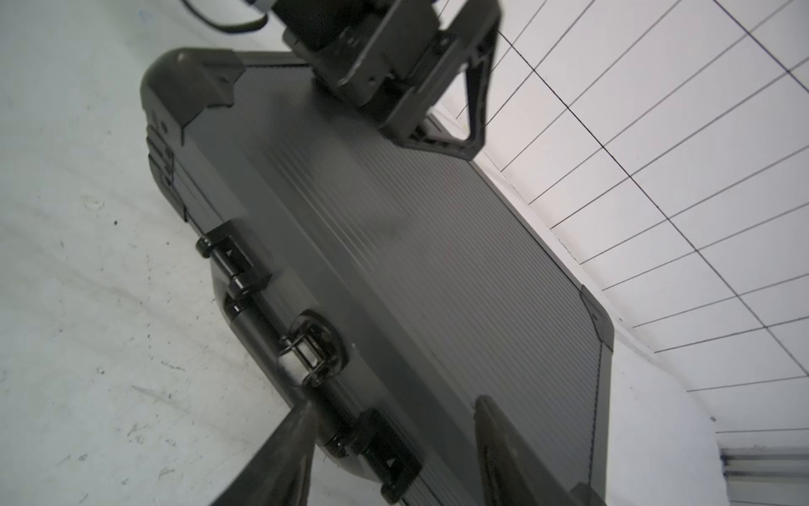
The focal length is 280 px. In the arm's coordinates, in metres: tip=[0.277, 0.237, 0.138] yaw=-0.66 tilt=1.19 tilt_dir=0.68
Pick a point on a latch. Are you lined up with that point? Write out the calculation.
Latch: pixel (385, 456)
Where the gripper would land if it went straight down: (304, 451)
Gap right in the image ~ 0.022 m
Gap up in the image ~ -0.006 m
Image right, in the arm's axes = (cos(yaw), sin(yaw)) = (cos(-0.66), sin(-0.66)) = (0.790, -0.613)
Image up, in the arm's axes = (-sin(yaw), cos(yaw)) = (0.613, 0.790)
Move = gap right * image right + gap up * image up = 0.022 * (0.790, -0.613) + (-0.006) * (0.613, 0.790) = (0.014, -0.018) m
Target = tip + move = (0.277, 0.237) + (0.014, -0.018) = (0.291, 0.219) m
Length of the move = sqrt(0.014**2 + (-0.018)**2) = 0.023 m
Lined up (within 0.02 m)? 0.023 >= 0.02, so no
